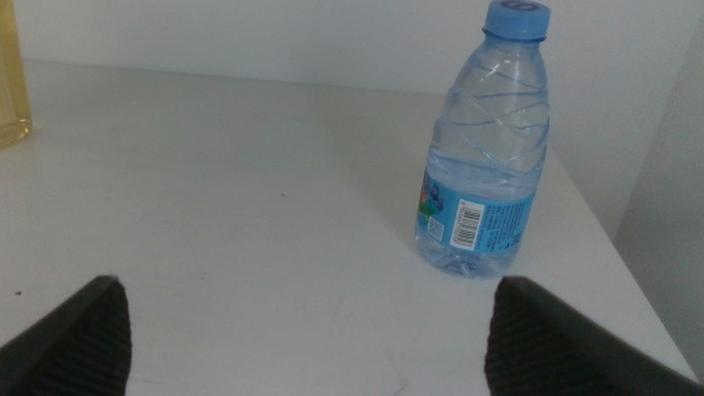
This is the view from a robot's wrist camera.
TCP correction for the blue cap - 113 mm right / 25 mm up
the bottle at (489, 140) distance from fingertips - 253 mm
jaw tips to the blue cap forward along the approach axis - 219 mm
